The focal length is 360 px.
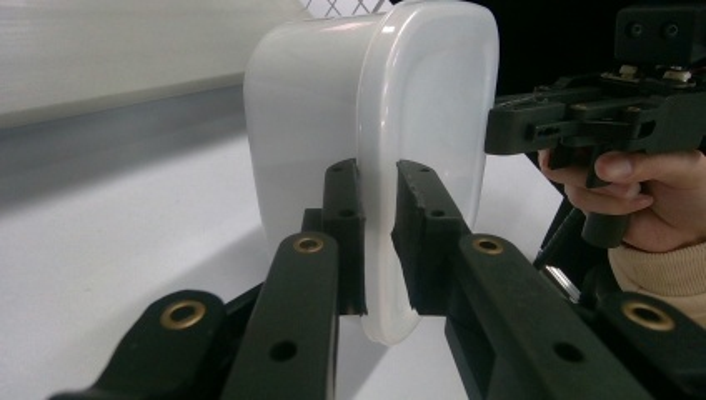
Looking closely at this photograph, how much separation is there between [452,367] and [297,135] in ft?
0.689

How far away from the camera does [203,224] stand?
21.6 cm

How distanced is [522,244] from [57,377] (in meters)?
0.399

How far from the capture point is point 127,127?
22.2 cm

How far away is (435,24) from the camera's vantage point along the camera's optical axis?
0.128m

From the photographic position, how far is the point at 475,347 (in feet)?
0.231

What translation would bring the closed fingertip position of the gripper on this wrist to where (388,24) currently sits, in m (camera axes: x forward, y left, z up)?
(0.000, -0.001, 0.062)

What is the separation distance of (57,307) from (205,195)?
9.3 cm

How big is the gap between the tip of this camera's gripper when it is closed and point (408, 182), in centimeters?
1.9

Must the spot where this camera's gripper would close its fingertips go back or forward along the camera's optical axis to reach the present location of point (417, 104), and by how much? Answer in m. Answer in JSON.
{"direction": "forward", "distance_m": 0.031}

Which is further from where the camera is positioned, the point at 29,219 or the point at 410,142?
the point at 29,219

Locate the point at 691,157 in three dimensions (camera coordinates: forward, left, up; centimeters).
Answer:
(19.3, -18.4, 2.3)

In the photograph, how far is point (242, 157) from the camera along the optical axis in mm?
258

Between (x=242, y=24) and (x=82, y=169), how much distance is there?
18.9 centimetres

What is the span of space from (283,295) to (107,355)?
14.8 cm

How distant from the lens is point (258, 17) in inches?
13.18

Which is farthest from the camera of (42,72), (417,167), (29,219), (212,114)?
(212,114)

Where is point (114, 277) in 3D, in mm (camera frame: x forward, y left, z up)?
(177, 117, -39)

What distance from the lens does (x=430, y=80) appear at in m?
0.148

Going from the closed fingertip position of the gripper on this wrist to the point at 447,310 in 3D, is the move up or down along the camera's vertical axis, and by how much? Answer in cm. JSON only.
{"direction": "down", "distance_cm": 2.0}

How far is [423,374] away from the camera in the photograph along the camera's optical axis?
244 mm

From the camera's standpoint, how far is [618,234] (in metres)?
0.231

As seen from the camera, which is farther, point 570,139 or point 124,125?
point 124,125

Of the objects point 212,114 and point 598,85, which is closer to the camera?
point 598,85

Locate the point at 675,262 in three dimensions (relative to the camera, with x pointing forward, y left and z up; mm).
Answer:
(234, -212, -41)

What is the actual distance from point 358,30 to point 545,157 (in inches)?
6.32

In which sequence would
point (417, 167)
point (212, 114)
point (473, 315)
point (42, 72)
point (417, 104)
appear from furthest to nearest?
point (212, 114) > point (42, 72) > point (417, 104) > point (417, 167) > point (473, 315)
